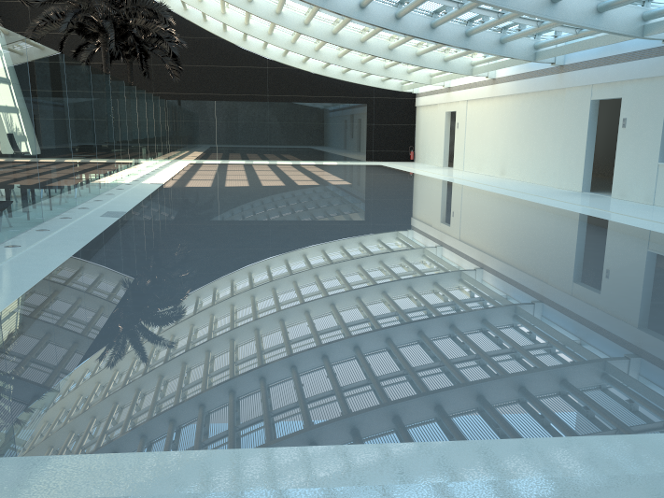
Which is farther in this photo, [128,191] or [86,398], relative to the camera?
[128,191]

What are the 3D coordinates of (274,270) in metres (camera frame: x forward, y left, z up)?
(9.04, 0.63, -0.24)

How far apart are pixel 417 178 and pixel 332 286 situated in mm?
19808

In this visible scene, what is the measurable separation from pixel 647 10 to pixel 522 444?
15.1 m

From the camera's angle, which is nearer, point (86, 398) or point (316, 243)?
point (86, 398)

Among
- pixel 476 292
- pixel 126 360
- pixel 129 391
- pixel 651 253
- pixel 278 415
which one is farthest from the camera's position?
pixel 651 253

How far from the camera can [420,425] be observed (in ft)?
13.7

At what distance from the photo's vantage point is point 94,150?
18.2m

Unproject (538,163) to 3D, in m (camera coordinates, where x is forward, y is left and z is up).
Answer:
(24.82, -6.13, 2.47)

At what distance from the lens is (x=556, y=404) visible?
455 cm

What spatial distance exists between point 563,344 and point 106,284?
449cm

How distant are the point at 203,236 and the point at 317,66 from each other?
97.1 ft

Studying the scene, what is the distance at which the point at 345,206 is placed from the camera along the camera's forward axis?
16916 millimetres

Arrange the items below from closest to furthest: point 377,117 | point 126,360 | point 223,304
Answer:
point 126,360 → point 223,304 → point 377,117

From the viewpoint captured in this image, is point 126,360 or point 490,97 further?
point 490,97

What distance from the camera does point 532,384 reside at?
4.92 m

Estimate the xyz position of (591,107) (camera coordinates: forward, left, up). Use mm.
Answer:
(21274, -6547, 3489)

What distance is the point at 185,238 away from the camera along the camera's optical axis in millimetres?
11632

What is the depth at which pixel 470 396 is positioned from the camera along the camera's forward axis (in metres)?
4.67

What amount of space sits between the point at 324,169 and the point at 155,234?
70.4ft

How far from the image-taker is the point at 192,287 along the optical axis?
8003mm

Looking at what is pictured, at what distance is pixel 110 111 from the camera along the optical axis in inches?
821

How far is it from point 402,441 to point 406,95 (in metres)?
38.5
